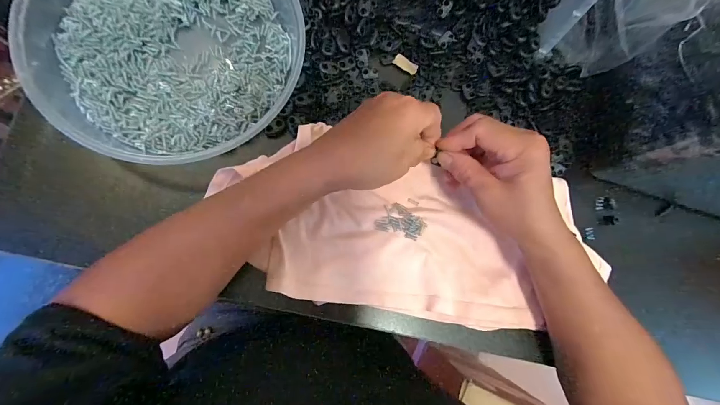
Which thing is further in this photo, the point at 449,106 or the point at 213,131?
the point at 449,106

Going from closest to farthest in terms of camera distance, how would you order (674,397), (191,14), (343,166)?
(343,166), (674,397), (191,14)

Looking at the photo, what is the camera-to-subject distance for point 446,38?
1.115 ft

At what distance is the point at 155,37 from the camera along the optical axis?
12.07 inches

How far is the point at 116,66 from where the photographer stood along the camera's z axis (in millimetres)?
296

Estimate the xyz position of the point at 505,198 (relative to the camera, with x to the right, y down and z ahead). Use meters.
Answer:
(0.111, -0.003, 0.244)

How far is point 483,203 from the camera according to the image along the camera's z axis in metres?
0.256

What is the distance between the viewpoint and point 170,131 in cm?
28.9

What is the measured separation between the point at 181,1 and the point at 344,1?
0.525ft

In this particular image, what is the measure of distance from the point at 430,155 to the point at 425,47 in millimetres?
138

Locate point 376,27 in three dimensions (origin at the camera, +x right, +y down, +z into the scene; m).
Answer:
(0.018, -0.183, 0.332)

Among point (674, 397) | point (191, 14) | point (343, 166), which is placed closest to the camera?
point (343, 166)

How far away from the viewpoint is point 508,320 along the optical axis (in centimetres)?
30.3

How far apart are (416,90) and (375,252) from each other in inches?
6.87

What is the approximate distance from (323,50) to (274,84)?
0.194 ft

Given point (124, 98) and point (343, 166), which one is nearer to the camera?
point (343, 166)

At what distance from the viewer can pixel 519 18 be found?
324 mm

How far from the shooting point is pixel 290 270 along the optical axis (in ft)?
0.910

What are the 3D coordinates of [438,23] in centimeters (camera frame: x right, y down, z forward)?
(8.4, -19.1, 34.0)

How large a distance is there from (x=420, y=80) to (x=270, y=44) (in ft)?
0.517

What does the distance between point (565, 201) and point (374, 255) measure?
0.201 m

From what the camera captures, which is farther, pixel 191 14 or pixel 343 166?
pixel 191 14

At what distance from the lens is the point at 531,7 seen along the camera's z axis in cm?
31.9
